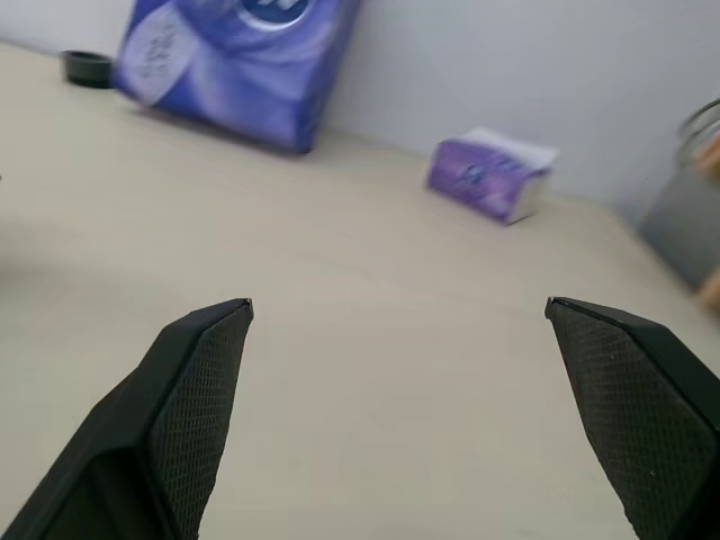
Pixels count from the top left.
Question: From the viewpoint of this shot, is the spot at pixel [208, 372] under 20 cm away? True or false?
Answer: True

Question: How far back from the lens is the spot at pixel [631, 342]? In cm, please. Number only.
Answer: 7.4

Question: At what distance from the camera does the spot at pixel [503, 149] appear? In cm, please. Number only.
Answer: 57.4

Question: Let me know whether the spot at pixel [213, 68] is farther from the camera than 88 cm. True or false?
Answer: False

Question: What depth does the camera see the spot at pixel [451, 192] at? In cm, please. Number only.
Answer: 56.4

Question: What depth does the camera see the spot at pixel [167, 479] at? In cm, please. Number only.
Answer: 6.1

